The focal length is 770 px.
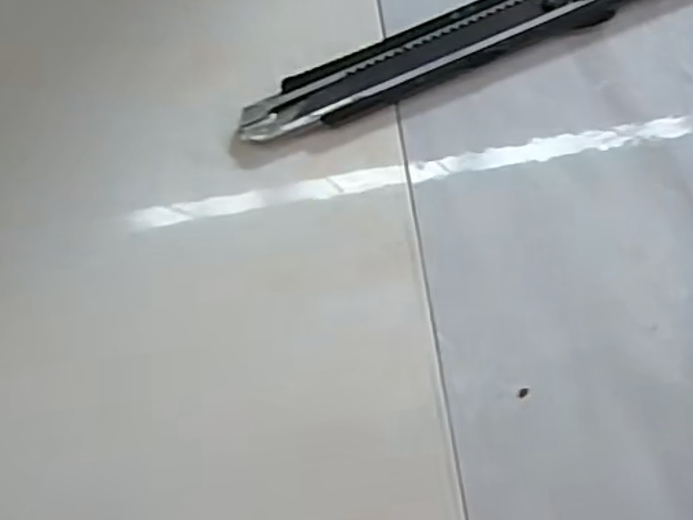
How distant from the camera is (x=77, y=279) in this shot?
19.5 centimetres

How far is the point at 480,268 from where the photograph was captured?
18.9 cm

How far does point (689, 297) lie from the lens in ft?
0.59

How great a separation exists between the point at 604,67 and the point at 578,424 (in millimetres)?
90

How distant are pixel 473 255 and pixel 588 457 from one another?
56 millimetres

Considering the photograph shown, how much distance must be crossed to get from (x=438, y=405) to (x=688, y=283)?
0.224 ft

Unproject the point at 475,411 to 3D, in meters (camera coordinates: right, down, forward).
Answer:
(0.032, 0.036, 0.188)

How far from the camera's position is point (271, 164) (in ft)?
0.64

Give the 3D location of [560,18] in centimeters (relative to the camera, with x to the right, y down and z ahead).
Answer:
(5.4, -6.1, 18.2)

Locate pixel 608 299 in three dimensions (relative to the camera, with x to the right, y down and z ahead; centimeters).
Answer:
(6.5, 1.0, 18.3)

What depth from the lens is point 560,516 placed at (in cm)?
18.5

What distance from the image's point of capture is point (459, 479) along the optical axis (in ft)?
0.62

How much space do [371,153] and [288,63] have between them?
31 millimetres

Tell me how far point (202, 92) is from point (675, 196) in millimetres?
121

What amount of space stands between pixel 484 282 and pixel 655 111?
62mm

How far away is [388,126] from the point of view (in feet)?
0.63

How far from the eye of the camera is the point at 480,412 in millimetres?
188

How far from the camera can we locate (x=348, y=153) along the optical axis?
0.636 feet
